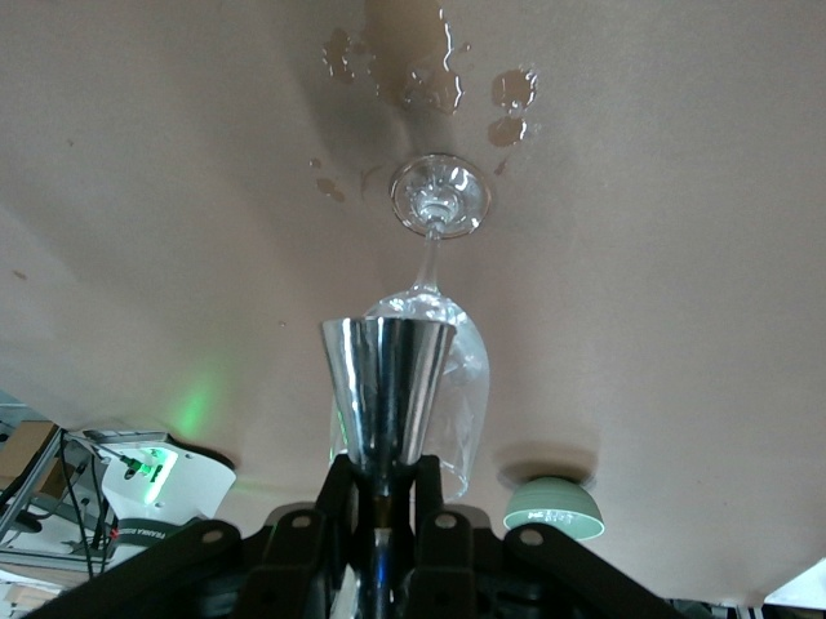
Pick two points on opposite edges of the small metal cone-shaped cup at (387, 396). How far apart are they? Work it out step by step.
True size ≈ 5.0 cm
Endpoints: (387, 317), (387, 495)
Apparent size = 495 - 317 = 178 px
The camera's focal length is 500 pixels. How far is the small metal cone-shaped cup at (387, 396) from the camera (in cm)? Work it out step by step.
Distance from the camera = focal length * true size / apparent size = 500 * 5.0 / 178 = 14.0 cm
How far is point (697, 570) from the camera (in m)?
0.944
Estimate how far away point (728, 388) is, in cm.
46.8
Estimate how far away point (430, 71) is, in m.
0.273
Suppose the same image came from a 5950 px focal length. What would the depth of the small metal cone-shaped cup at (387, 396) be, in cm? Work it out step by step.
Distance from the camera = focal length * true size / apparent size = 5950 * 5.0 / 178 = 167.1 cm
